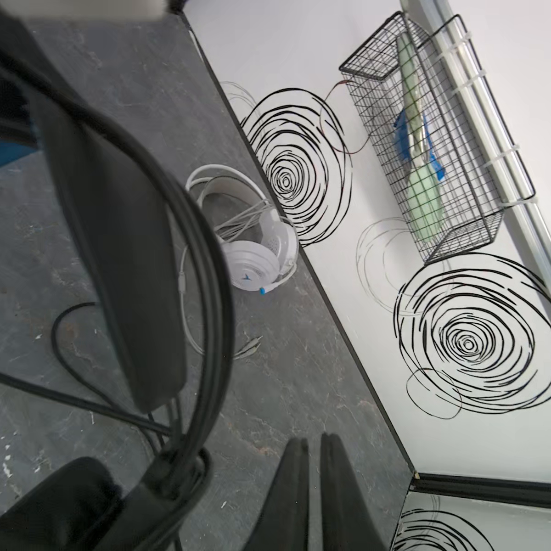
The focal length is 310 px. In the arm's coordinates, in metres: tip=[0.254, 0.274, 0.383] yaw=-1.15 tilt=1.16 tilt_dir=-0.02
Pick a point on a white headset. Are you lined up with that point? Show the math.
White headset: pixel (260, 262)
Where the gripper would land if lowered straight down: (65, 457)
Offset right in the picture ≈ 0.159 m
Offset up in the picture ≈ 0.249 m
Picture right, in the arm's axes = (cos(yaw), sin(yaw)) = (cos(-1.15), sin(-1.15)) = (0.408, -0.913)
Picture up, in the arm's axes = (-sin(yaw), cos(yaw)) = (0.913, 0.408)
Move = offset right · picture right + offset up · picture up = 0.159 · (0.408, -0.913) + 0.249 · (0.913, 0.408) = (0.292, -0.044) m
Goal = tip + move = (0.254, 0.274) + (0.292, -0.044) = (0.546, 0.230) m
Distance to move = √(0.292² + (-0.044)²) = 0.295 m
Lined up (within 0.02 m)? 0.295 ≥ 0.02, so no
